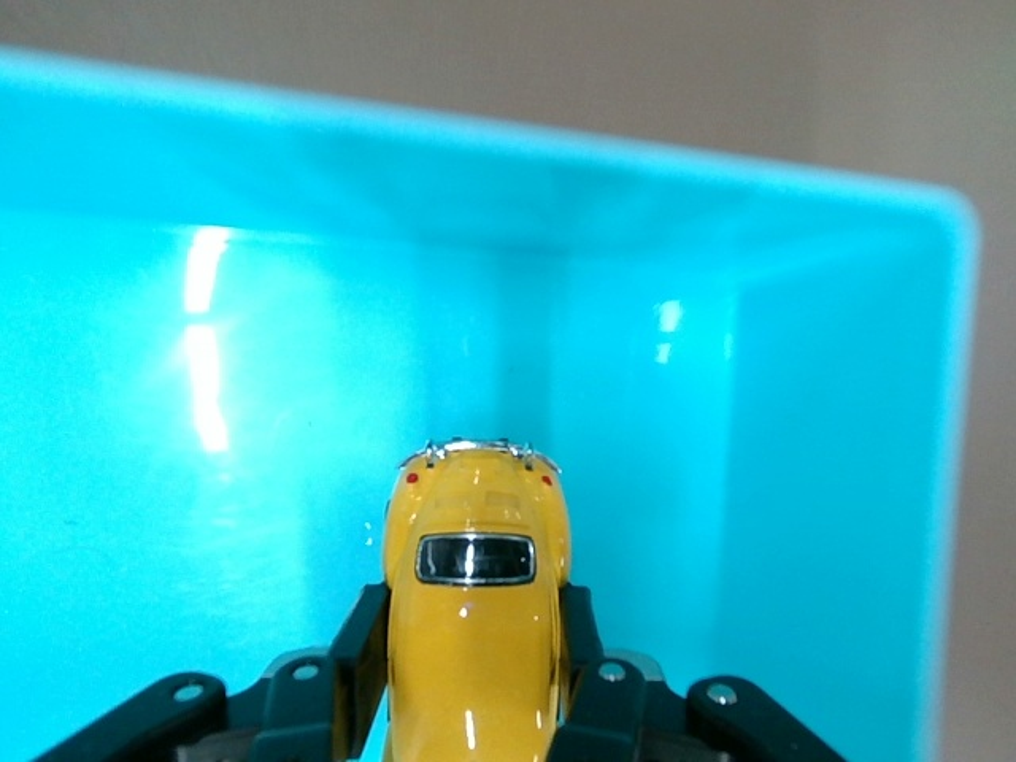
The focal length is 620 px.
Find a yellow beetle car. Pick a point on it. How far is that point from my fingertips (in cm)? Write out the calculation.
Where the fingertips would meet: pixel (474, 620), depth ≈ 16.4 cm
Yellow beetle car: pixel (478, 540), depth ≈ 12.6 cm
Forward = object depth − fingertip depth = 12.6 − 16.4 = -3.8 cm
Right of the fingertips ≈ 0.3 cm
Down from the fingertips ≈ -3.1 cm
Total distance = √(forward² + right² + down²) = √((-3.8)² + 0.3² + (-3.1)²) = 4.9 cm
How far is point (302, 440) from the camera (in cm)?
22.0
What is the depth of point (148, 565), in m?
0.21
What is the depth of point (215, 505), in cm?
21.5
